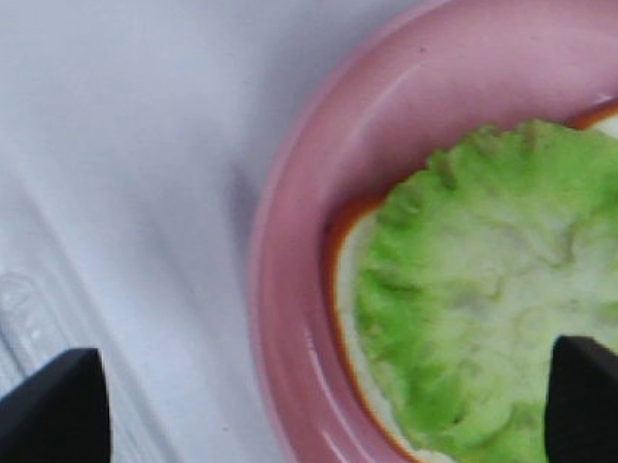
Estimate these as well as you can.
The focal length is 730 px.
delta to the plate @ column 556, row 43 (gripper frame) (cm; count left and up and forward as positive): [-8.1, 3.5, 14.7]
